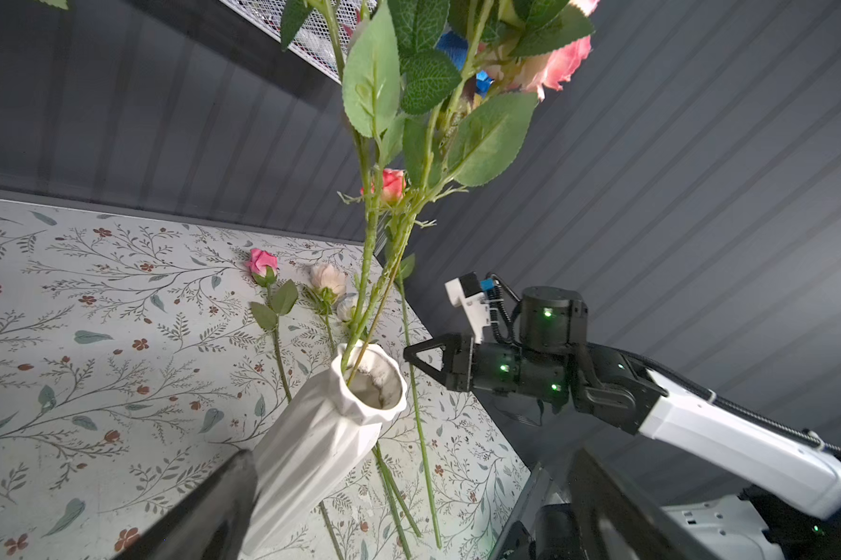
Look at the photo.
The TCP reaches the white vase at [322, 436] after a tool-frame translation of 2.6 inches left, 4.7 inches down and 4.3 inches forward.
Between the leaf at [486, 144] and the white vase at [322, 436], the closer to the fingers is the leaf.
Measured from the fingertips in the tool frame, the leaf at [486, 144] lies 1.6 inches right, 2.9 inches up and 4.8 inches forward.
